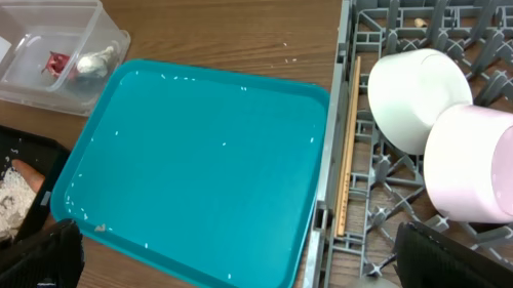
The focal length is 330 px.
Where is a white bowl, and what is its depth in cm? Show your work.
Location: (419, 86)
Edge pixels: (379, 128), (448, 58)
Apparent size = √((448 - 379)² + (128 - 58)²) = 98 px
Actual size ≈ 10.5 cm
Depth = focal length · actual size / apparent size = 330 · 10.5 / 98 = 35.4 cm
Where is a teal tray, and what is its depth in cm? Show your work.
Location: (191, 172)
Edge pixels: (166, 271), (214, 69)
Apparent size = √((214 - 166)² + (271 - 69)²) = 208 px
Actual size ≈ 30.7 cm
Depth = focal length · actual size / apparent size = 330 · 30.7 / 208 = 48.7 cm
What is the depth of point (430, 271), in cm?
7.9
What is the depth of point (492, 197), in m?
0.275
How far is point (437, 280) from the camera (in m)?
0.077
